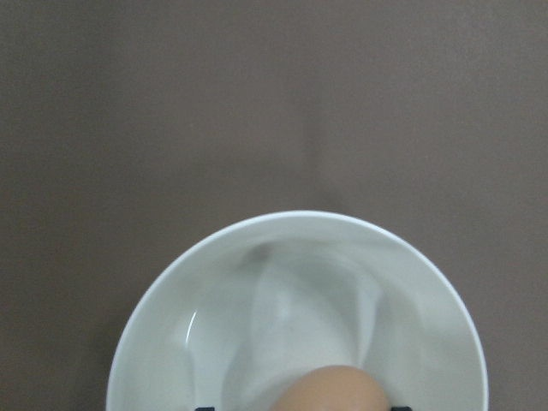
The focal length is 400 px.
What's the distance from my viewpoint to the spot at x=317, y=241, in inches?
roughly 6.1 inches
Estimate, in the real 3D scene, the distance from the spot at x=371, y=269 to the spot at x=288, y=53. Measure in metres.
roughly 0.098 metres
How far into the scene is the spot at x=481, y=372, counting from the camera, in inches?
roughly 5.4 inches
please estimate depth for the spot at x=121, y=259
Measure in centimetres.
roughly 16.5 centimetres
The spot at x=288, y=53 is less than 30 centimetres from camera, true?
yes
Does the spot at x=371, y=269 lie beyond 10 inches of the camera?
no
